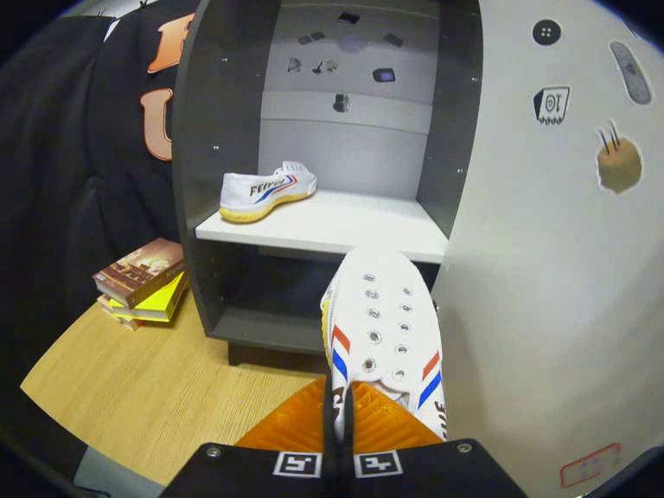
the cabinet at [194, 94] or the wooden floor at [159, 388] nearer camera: the cabinet
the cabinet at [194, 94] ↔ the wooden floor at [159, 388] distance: 51.9 cm
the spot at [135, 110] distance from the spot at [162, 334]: 78.0 cm
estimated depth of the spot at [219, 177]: 36.8 cm
